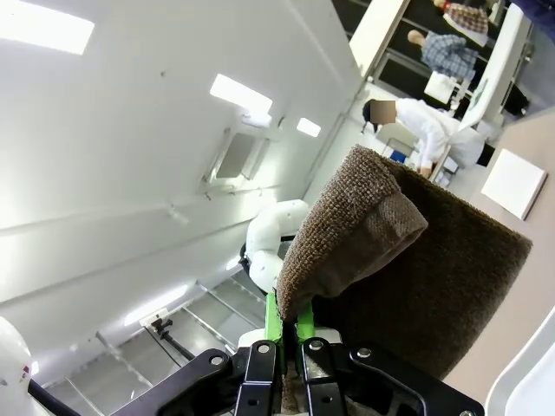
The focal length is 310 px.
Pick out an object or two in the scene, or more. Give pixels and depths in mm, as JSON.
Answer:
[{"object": "cloth", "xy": [408, 277], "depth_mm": 129}]

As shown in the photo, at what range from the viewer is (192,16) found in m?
1.729

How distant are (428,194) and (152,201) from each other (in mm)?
2528

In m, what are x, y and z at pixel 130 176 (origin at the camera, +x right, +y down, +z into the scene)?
(-1.033, -0.271, 2.070)

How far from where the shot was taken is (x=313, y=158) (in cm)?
525.3

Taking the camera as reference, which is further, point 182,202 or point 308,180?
point 308,180

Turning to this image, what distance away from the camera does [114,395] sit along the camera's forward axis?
7.451ft

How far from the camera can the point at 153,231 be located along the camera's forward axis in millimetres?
2625

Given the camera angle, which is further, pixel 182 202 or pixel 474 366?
pixel 182 202

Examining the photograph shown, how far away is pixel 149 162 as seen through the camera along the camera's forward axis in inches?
85.57

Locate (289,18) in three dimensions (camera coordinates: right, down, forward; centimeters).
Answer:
(11.4, -185.5, 261.0)

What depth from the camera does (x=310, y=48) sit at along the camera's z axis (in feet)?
10.613

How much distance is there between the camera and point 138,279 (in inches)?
107.15

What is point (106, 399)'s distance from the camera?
2.199 m

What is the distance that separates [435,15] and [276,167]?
3.513m

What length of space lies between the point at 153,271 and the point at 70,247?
112.3cm

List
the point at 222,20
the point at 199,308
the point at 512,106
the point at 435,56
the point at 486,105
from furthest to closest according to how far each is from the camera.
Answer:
the point at 199,308
the point at 435,56
the point at 512,106
the point at 222,20
the point at 486,105

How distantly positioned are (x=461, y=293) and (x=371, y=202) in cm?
6.5
